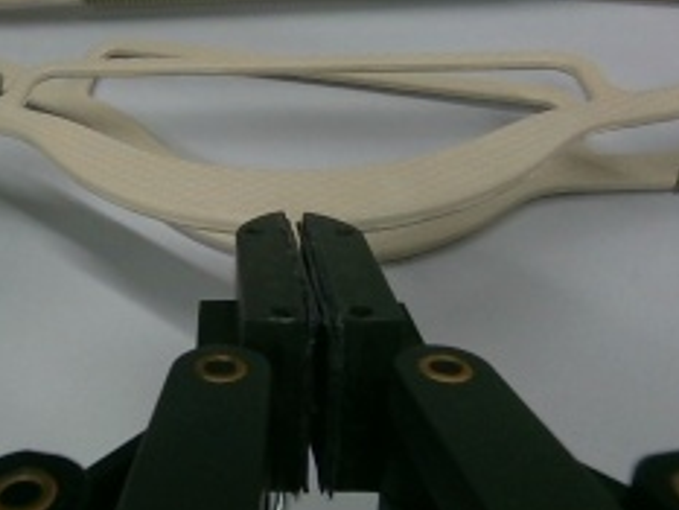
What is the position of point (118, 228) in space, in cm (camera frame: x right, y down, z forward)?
(-6.2, -0.7, 17.1)

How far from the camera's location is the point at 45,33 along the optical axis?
20.7 cm

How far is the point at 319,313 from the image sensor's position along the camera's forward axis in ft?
0.277

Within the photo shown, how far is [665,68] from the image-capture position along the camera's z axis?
20.3cm

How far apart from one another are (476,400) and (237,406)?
25 millimetres

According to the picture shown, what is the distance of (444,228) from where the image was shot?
172 mm

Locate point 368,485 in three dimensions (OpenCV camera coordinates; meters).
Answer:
(0.003, 0.029, 0.083)

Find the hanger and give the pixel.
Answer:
[438, 187]

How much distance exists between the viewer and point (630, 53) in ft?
0.676

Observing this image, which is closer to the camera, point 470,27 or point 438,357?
point 438,357

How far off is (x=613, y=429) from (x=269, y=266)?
101 millimetres

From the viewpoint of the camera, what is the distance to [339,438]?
0.080 m

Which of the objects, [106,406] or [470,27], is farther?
[470,27]

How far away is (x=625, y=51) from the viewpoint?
20.7 centimetres

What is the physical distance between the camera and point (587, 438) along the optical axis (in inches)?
5.95

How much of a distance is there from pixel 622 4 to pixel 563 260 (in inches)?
3.92

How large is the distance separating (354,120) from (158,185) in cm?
7.7

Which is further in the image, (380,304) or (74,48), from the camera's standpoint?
(74,48)
